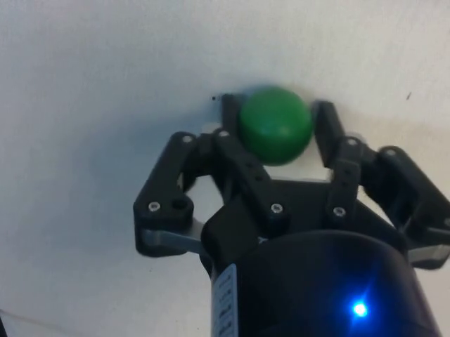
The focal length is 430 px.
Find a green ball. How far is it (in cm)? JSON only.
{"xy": [275, 119], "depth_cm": 22.5}
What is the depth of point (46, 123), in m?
0.27
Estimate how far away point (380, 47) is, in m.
0.23
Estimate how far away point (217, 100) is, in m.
0.26
